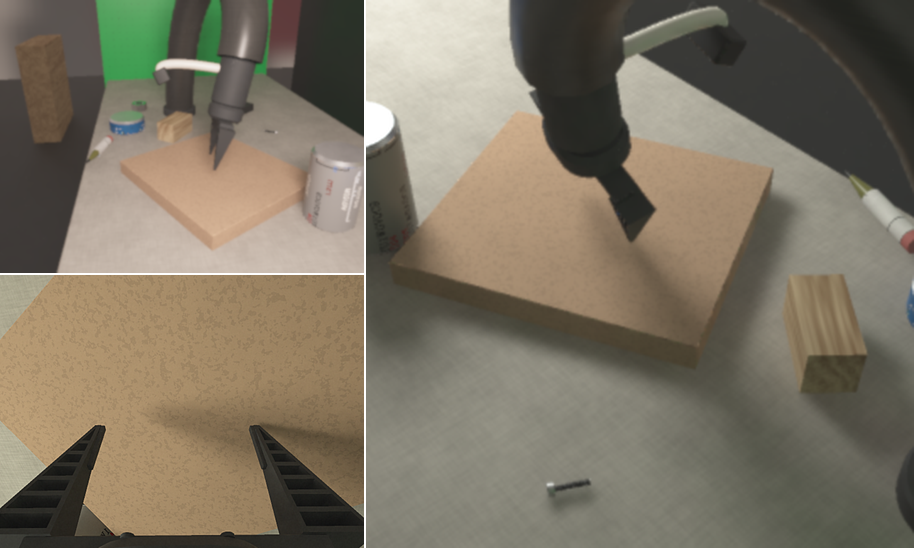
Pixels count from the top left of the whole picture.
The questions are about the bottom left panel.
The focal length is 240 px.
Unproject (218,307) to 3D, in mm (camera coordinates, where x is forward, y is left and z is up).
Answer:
(133, -20, 57)

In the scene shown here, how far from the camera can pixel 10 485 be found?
0.276m

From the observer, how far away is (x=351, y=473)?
0.524 ft

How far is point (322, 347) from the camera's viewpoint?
5.16 inches

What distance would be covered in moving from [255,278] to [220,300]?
0.020 meters

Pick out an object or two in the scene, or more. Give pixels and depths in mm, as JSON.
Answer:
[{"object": "box", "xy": [191, 390], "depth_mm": 157}]

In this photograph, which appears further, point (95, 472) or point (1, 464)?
point (1, 464)

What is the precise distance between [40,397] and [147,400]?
8.4cm

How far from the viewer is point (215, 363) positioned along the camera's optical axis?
146 millimetres

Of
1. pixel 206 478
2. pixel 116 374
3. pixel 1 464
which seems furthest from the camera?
pixel 1 464

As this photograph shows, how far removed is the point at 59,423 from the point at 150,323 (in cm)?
10.9

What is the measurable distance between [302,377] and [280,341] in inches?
0.99

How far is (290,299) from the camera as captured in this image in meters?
0.124

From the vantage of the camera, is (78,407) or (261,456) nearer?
(261,456)

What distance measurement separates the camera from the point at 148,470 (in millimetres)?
193

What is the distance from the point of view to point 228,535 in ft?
0.264

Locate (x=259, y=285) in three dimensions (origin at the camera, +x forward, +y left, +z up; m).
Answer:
(0.124, -0.040, 0.065)

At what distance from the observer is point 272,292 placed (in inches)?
4.90
